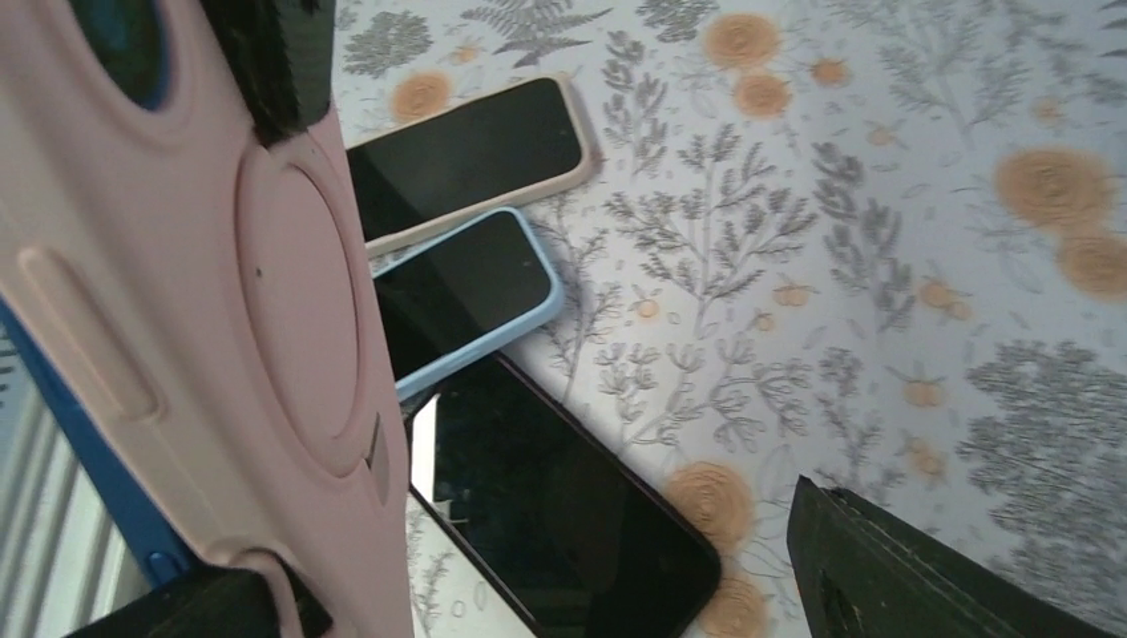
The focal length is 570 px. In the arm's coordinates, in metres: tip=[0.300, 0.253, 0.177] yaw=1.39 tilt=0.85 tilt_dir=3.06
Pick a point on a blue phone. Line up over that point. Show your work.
Blue phone: at (80, 432)
Where the gripper would land: (626, 550)
Error right in the picture ~ -0.043 m
Error up in the picture ~ 0.005 m
Picture right, in the arm's axes = (cos(yaw), sin(yaw)) = (cos(1.39), sin(1.39)) = (0.180, 0.984)
Picture up, in the arm's axes = (-sin(yaw), cos(yaw)) = (-0.984, 0.180)
Move = error right * picture right + error up * picture up = -0.043 * (0.180, 0.984) + 0.005 * (-0.984, 0.180) = (-0.013, -0.041) m
Target = tip + move = (0.300, 0.253) + (-0.013, -0.041) = (0.287, 0.212) m
Distance to move = sqrt((-0.013)**2 + (-0.041)**2) = 0.043 m
Lined up before moving (within 0.02 m)? 0.043 >= 0.02, so no
